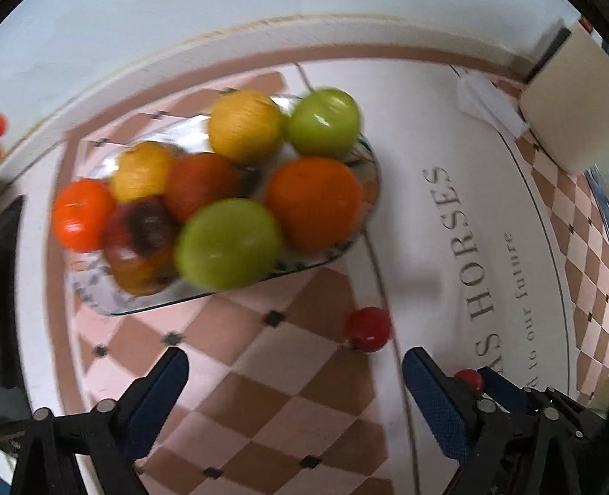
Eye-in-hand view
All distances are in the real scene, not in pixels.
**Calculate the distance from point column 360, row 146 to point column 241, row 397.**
216 mm

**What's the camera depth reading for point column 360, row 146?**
202 mm

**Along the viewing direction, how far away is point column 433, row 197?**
220 mm

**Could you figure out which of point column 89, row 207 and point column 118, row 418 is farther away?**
Point column 89, row 207

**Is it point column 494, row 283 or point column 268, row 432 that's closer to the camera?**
Point column 268, row 432

